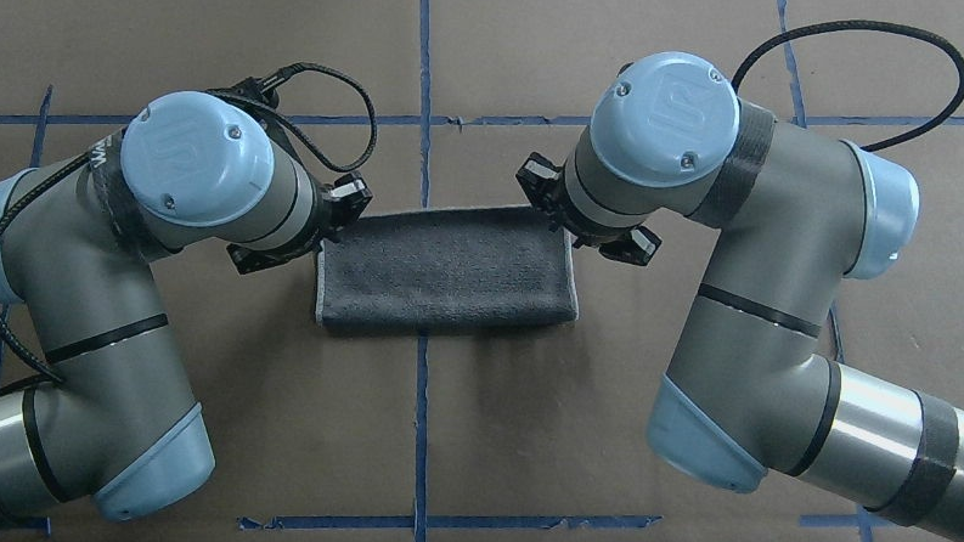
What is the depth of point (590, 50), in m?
0.930
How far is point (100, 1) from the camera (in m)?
0.941
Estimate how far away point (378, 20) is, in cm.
93.9
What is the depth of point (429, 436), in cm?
78.5
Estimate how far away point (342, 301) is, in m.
0.812
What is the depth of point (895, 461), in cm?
48.0
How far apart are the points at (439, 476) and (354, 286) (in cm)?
19.5
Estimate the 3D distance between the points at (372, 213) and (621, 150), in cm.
40.7
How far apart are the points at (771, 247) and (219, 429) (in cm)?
52.4
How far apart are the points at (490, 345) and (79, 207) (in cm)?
42.7
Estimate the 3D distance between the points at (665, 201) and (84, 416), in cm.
37.0
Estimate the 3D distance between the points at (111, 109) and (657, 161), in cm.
63.6
